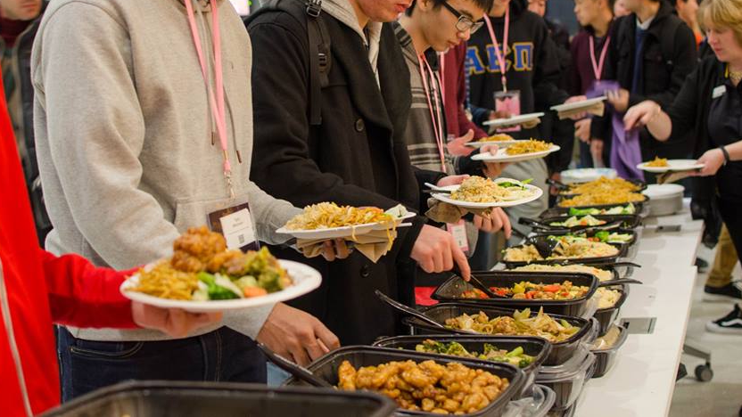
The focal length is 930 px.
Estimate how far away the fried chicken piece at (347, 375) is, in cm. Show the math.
Opposite edges: (347, 360), (347, 390)
True span ≈ 5.2 cm
Apparent span = 390 − 360 = 30 px
Distance = focal length × true span ÷ apparent span = 930 × 5.2 ÷ 30 = 161.2 cm
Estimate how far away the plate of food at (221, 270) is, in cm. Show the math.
Opposite edges: (138, 269), (310, 292)
True span ≈ 21.4 cm
Apparent span = √((310 − 138)² + (292 − 269)²) = 174 px
Distance = focal length × true span ÷ apparent span = 930 × 21.4 ÷ 174 = 114.4 cm
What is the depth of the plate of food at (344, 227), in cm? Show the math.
Opposite edges: (292, 218), (411, 217)
True span ≈ 22.6 cm
Apparent span = √((411 − 292)² + (218 − 217)²) = 119 px
Distance = focal length × true span ÷ apparent span = 930 × 22.6 ÷ 119 = 176.6 cm
